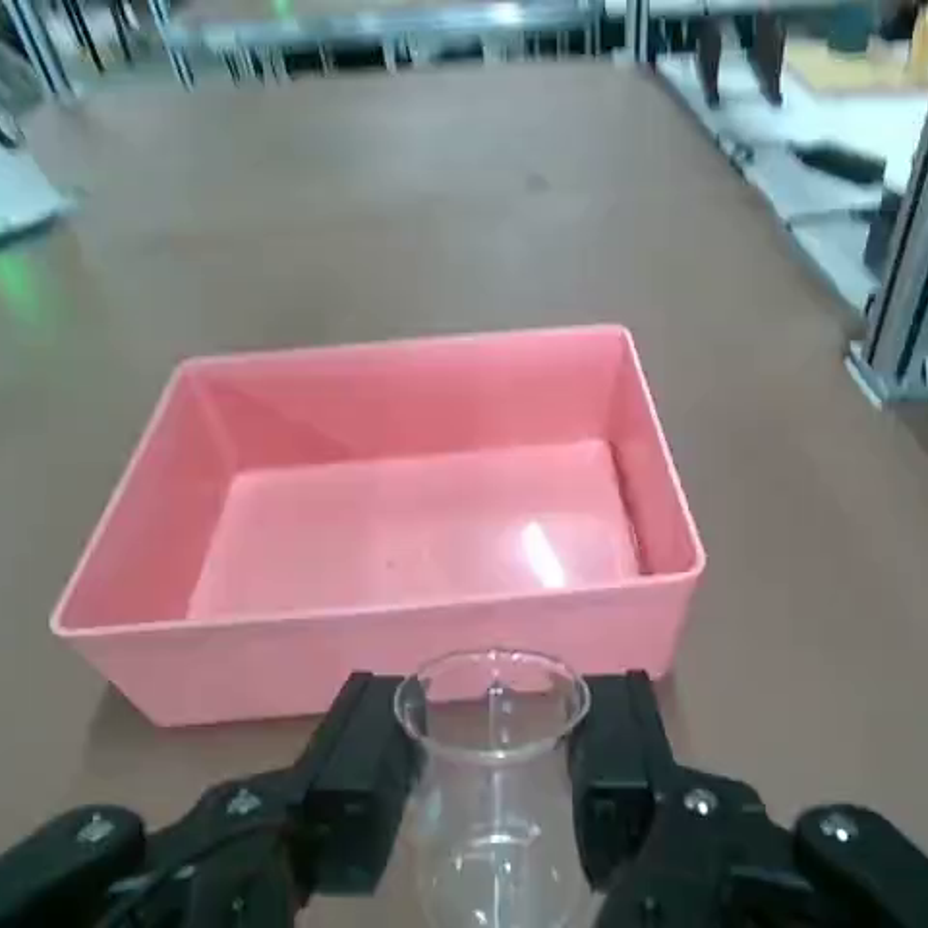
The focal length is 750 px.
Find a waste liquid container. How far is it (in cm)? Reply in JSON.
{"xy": [397, 513], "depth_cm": 54.8}
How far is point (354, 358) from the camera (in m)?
0.537
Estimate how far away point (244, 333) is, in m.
0.752
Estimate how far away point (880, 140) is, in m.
1.117
